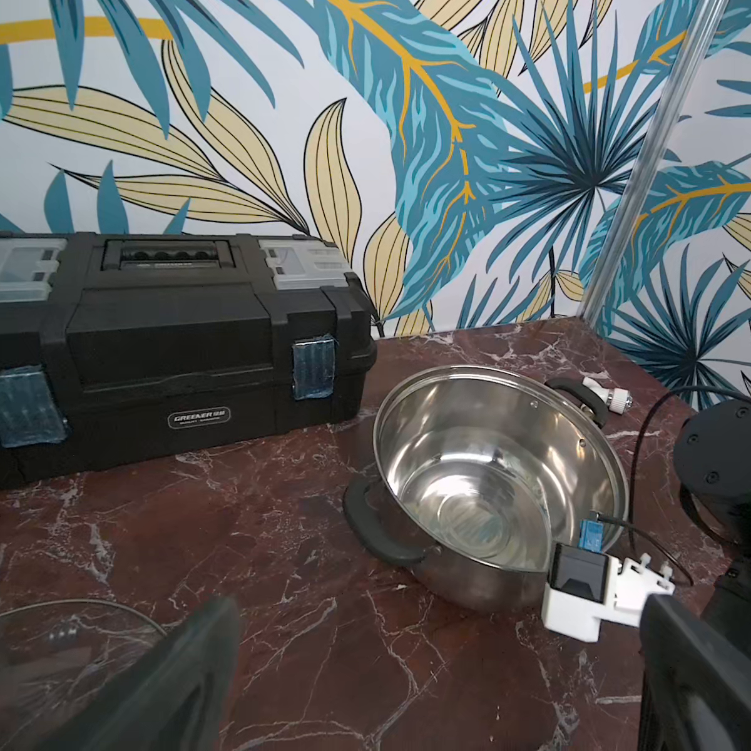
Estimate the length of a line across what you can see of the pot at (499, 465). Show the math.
Real size ≈ 26.1 cm
Opposite edges: (448, 599), (535, 380)
Size in pixels = √((535 − 448)² + (599 − 380)²) = 236 px
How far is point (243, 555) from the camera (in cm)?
41.3
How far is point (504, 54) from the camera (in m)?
0.63
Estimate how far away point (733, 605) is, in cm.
23.1
